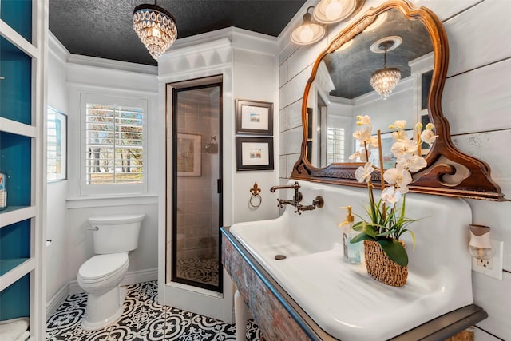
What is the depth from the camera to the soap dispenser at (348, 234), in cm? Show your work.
Edges: (345, 206), (354, 264)
Real span across the line of sight ~ 24.6 cm
Apparent span = sqrt((354 - 345)**2 + (264 - 206)**2) = 59 px
Focal length ~ 220 px
Depth = focal length * real span / apparent span = 220 * 24.6 / 59 = 91.7 cm
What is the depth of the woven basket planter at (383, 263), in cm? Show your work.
Edges: (363, 245), (407, 280)
Real span across the line of sight ~ 18.6 cm
Apparent span = sqrt((407 - 363)**2 + (280 - 245)**2) = 56 px
Depth = focal length * real span / apparent span = 220 * 18.6 / 56 = 73.1 cm
